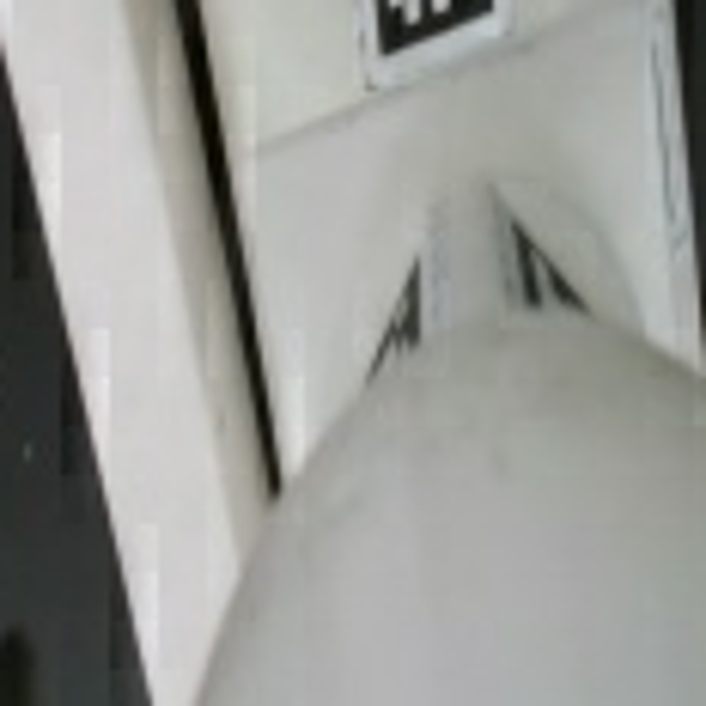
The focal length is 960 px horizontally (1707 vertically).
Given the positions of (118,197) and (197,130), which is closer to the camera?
(118,197)

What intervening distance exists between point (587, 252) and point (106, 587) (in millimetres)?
131

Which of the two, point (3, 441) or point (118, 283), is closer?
point (118, 283)

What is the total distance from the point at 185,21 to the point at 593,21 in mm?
94

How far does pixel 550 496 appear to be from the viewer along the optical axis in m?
0.06

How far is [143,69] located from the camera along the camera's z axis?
0.540 feet

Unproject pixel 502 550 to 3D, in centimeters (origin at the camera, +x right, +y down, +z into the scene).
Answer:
(1.0, 0.7, 6.3)

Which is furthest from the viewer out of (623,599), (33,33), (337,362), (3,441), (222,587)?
(3,441)

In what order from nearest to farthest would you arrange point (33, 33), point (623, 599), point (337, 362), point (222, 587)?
point (623, 599)
point (337, 362)
point (33, 33)
point (222, 587)

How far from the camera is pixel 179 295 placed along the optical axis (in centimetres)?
17.2

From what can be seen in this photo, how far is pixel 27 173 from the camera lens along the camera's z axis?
0.657ft

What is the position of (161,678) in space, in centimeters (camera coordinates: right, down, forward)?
(-3.6, 3.4, 18.7)

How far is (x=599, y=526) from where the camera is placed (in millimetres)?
63

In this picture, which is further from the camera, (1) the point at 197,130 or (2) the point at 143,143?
(1) the point at 197,130

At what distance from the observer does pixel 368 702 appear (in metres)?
0.06

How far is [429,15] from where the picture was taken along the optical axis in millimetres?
166

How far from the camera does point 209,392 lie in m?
0.18

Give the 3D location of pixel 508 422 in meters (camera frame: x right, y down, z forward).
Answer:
(0.011, 0.003, 0.068)

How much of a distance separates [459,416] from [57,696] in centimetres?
17.8

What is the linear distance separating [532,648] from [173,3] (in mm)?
146

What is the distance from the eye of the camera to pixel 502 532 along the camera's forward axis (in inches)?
2.50

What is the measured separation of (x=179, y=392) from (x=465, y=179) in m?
0.07

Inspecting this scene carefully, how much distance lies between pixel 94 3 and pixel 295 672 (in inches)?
4.42
